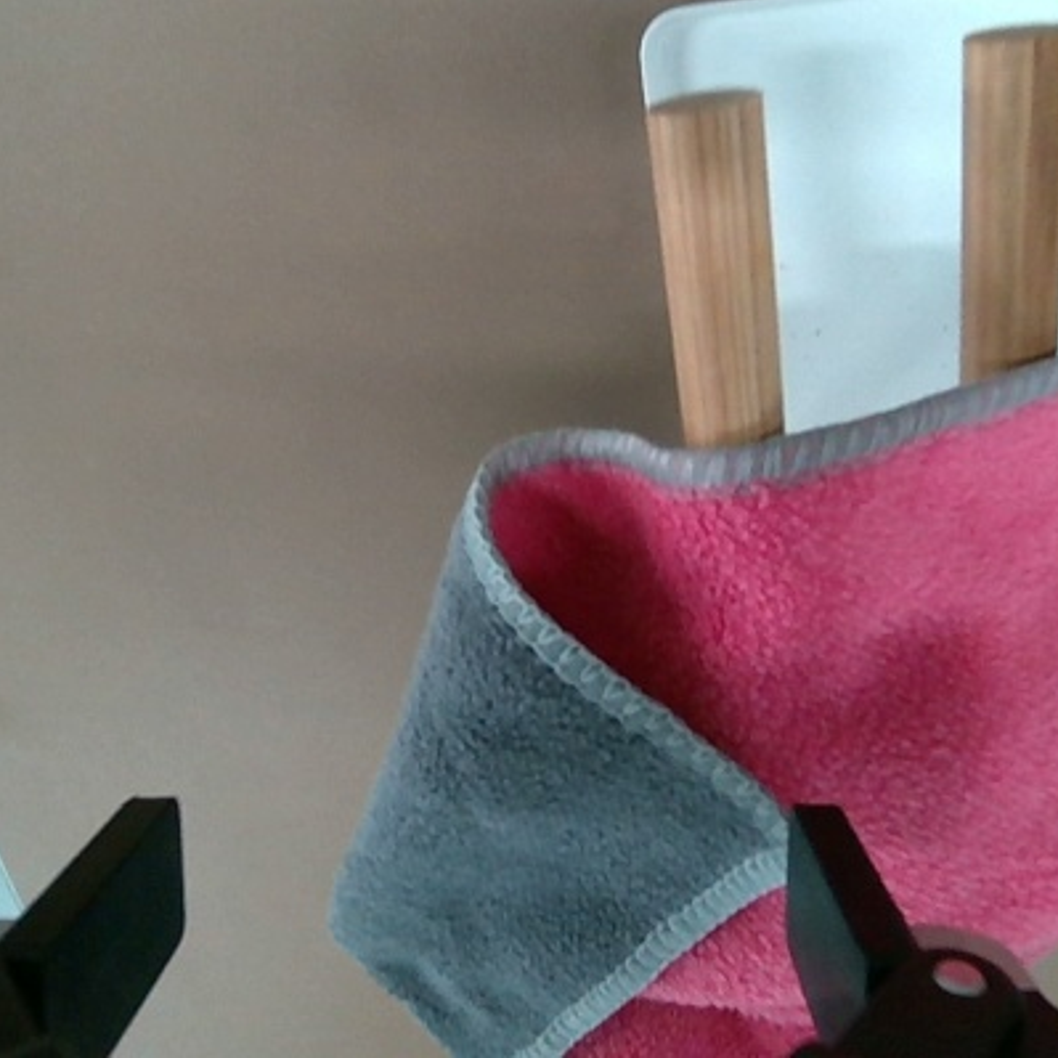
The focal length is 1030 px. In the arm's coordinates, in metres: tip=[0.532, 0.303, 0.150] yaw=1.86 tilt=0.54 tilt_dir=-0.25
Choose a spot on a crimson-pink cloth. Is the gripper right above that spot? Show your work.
Crimson-pink cloth: pixel (1008, 635)
Going straight down, the gripper lands at: (496, 807)
Error right in the image: about 0.073 m
Error up in the image: about 0.031 m
Image right, in the arm's axes = (cos(yaw), sin(yaw)) = (cos(1.86), sin(1.86)) = (-0.285, 0.958)
Image up, in the arm's axes = (-sin(yaw), cos(yaw)) = (-0.958, -0.285)
Move = error right * image right + error up * image up = 0.073 * (-0.285, 0.958) + 0.031 * (-0.958, -0.285) = (-0.051, 0.061) m
New position = tip + move = (0.532, 0.303) + (-0.051, 0.061) = (0.481, 0.364) m
Length of the move = sqrt((-0.051)^2 + 0.061^2) = 0.080 m
Lined up (within 0.02 m)? 0.080 >= 0.02, so no
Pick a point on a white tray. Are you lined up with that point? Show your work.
White tray: pixel (855, 64)
Going straight down, the gripper lands at: (496, 807)
Error right in the image: about 0.037 m
Error up in the image: about 0.087 m
Image right, in the arm's axes = (cos(yaw), sin(yaw)) = (cos(1.86), sin(1.86)) = (-0.285, 0.958)
Image up, in the arm's axes = (-sin(yaw), cos(yaw)) = (-0.958, -0.285)
Move = error right * image right + error up * image up = 0.037 * (-0.285, 0.958) + 0.087 * (-0.958, -0.285) = (-0.094, 0.011) m
New position = tip + move = (0.532, 0.303) + (-0.094, 0.011) = (0.438, 0.314) m
Length of the move = sqrt((-0.094)^2 + 0.011^2) = 0.095 m
Lined up (within 0.02 m)? 0.095 >= 0.02, so no
